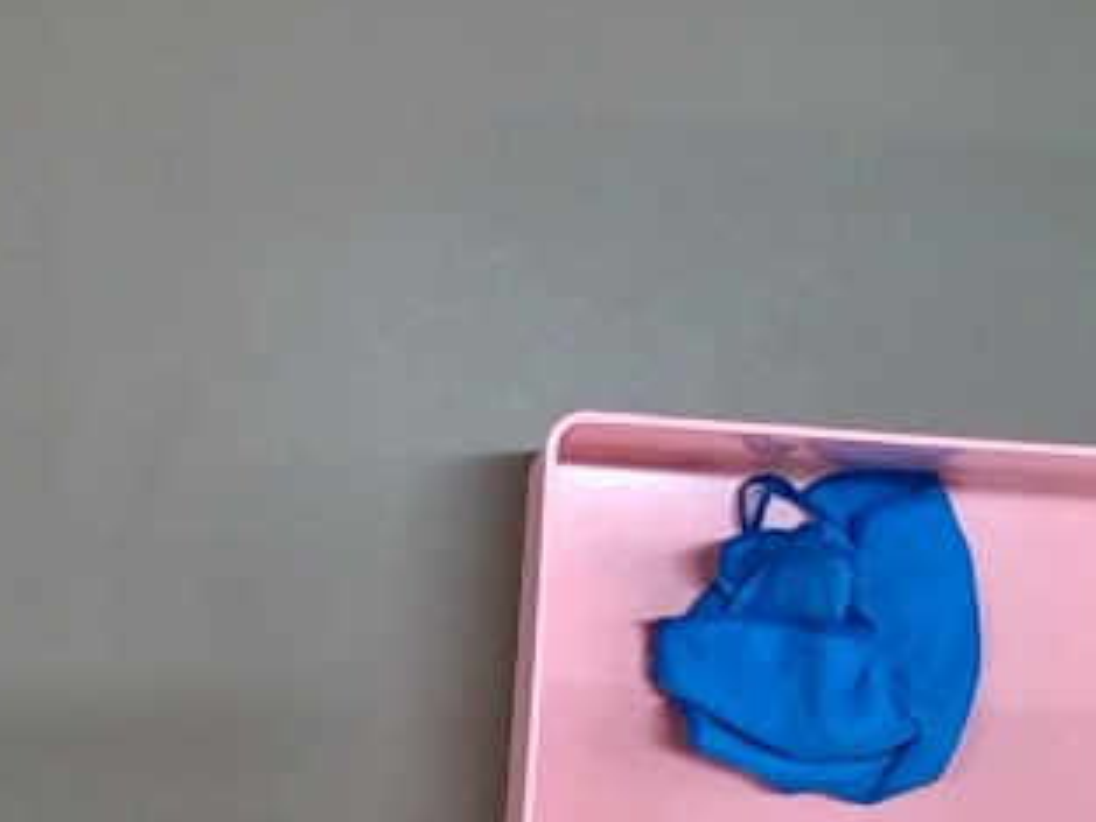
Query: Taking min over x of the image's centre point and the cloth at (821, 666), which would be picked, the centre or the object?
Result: the centre
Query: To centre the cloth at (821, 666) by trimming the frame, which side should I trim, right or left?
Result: left
